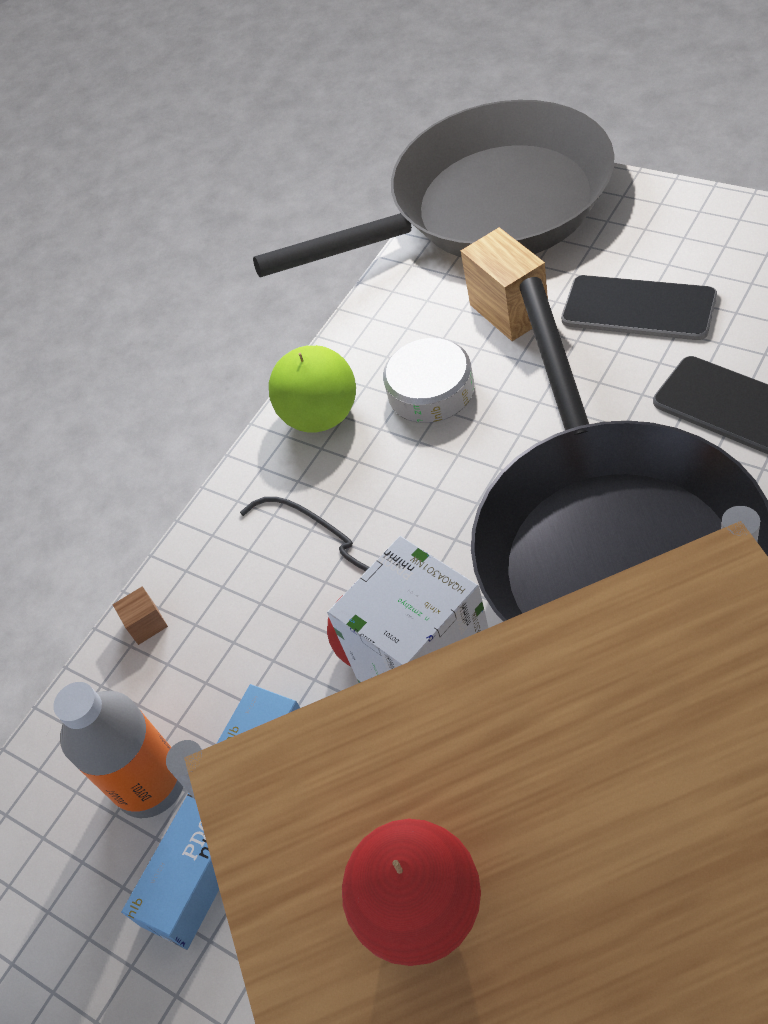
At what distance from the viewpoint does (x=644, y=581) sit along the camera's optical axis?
573 mm

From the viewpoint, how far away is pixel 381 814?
0.53 metres

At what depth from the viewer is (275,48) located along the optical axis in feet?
9.79

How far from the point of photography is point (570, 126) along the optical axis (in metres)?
1.21

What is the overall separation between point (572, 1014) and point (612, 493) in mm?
554

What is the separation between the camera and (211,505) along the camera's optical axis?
1.03 meters

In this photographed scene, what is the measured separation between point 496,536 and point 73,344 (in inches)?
68.56

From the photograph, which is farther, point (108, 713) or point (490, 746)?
point (108, 713)

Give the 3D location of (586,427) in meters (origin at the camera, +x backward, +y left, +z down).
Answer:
(-0.945, -0.175, -0.073)

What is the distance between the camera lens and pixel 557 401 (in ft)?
3.18

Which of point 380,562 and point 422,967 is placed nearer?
point 422,967

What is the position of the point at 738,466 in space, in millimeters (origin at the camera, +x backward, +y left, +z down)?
(-893, -290, -37)

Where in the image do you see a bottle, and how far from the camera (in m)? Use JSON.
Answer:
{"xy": [116, 749], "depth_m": 0.777}

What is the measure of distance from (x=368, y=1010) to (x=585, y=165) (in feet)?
3.18

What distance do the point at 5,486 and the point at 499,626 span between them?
184.0cm

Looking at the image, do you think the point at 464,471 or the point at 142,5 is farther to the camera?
the point at 142,5

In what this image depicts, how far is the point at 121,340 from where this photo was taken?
240.6 centimetres

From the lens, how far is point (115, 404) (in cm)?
229.2
